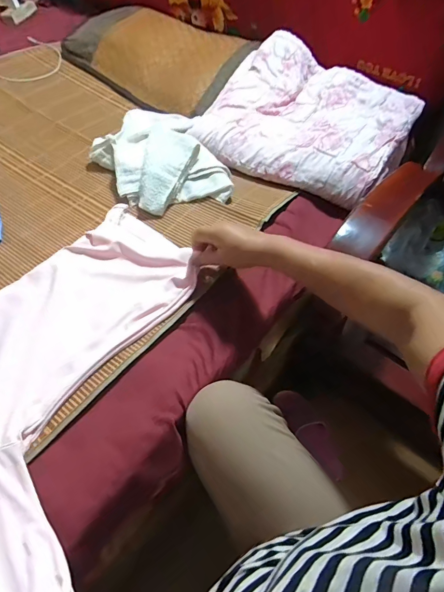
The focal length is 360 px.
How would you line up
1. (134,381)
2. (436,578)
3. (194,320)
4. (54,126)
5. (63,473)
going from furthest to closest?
(54,126) → (194,320) → (134,381) → (63,473) → (436,578)

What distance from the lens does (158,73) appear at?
1.024m

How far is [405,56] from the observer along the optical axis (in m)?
1.025

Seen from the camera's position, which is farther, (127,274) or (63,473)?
(127,274)

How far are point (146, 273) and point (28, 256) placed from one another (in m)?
0.237

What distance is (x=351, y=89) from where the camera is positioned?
860 millimetres

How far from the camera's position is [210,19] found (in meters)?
1.107

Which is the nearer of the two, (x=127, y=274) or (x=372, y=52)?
(x=127, y=274)

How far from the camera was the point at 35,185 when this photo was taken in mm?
825

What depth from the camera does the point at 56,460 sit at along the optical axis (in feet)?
1.467

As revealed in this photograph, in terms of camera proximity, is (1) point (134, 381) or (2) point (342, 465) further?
(2) point (342, 465)

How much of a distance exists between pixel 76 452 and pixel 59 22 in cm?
152.0

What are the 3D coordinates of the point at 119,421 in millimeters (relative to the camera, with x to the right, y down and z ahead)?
(-136, 168, 481)

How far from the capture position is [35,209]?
771mm

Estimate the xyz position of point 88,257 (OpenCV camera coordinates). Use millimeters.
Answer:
(-233, -65, 649)

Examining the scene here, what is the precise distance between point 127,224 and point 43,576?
1.822ft

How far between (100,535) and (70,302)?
1.142 feet

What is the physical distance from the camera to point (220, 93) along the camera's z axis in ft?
3.036

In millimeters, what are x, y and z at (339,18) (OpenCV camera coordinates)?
(384, -896, 1223)

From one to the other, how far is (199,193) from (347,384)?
0.545 meters

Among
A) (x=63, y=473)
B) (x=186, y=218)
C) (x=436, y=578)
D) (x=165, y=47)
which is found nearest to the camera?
(x=436, y=578)

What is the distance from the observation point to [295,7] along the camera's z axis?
1.390 m

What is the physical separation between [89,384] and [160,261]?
24.4 cm
